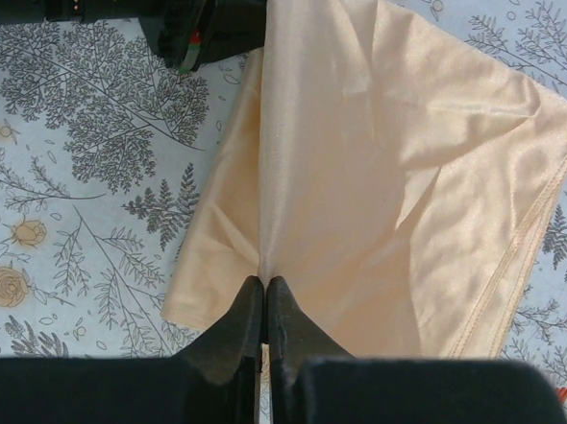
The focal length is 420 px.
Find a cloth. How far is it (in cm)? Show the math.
Position in the image: (401, 149)
Edges: (222, 141), (535, 252)
Span in the image = sqrt((535 - 222)**2 + (252 - 141)**2) = 332 px
Real span ~ 23.2 cm
Depth = focal length * real span / span in the image = 420 * 23.2 / 332 = 29.3 cm
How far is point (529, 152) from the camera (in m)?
0.286
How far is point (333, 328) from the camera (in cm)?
26.4
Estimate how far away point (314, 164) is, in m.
0.252
